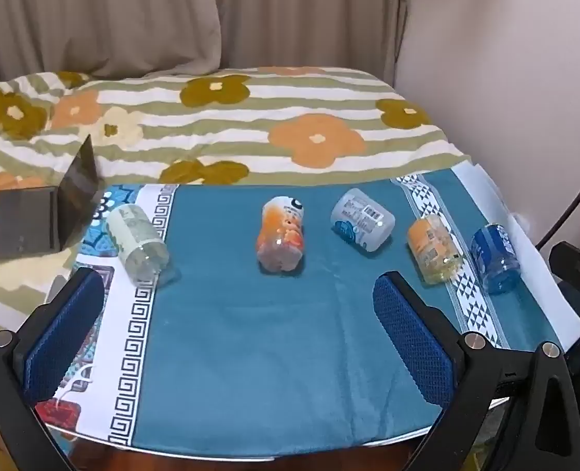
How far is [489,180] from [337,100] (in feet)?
2.50

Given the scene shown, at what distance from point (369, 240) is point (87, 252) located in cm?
39.7

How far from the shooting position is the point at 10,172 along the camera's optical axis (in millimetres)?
712

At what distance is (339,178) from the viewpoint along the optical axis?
33.36 inches

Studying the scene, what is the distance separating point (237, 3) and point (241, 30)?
5.35 inches

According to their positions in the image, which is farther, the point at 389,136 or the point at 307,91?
the point at 307,91

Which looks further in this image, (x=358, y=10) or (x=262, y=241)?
(x=358, y=10)

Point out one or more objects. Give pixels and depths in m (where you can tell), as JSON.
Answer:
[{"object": "open laptop", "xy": [46, 210], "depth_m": 0.680}, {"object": "flowered striped blanket", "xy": [217, 122], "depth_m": 0.969}, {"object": "blue cloth", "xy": [243, 355], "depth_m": 0.343}, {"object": "clear green-labelled cup", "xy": [138, 244]}]

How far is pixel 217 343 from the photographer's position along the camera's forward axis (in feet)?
1.14

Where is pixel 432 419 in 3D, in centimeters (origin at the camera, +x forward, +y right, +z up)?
(29.8, 17.0, -21.6)

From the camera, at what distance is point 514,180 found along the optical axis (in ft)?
2.87

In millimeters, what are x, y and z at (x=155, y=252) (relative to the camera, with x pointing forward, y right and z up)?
(367, -162, -24)

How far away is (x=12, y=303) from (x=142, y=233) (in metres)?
0.51

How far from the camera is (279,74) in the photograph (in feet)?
4.00

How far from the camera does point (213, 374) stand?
0.32 m

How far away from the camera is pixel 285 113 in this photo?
1025mm

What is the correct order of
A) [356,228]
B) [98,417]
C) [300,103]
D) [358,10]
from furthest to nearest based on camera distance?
1. [358,10]
2. [300,103]
3. [356,228]
4. [98,417]

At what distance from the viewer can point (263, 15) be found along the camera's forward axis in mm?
1216
